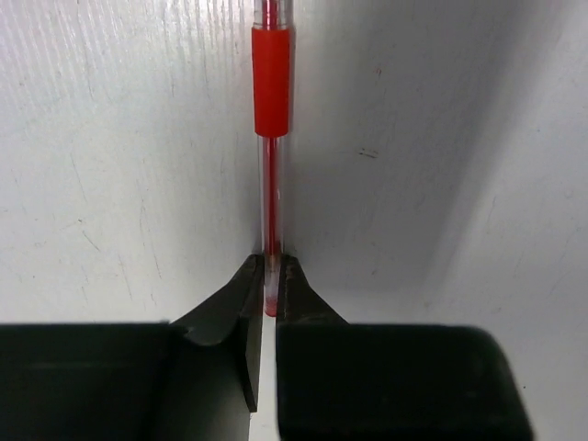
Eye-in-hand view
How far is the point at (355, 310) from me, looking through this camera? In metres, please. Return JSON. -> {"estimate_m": 0.164}
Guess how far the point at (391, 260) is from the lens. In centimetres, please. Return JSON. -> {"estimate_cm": 14.6}
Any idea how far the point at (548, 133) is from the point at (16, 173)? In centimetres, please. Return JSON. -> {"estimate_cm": 18.5}
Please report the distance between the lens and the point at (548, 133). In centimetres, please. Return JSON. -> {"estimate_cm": 11.2}
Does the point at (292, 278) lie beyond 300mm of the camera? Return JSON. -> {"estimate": false}
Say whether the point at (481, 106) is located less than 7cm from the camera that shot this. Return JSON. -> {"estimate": false}
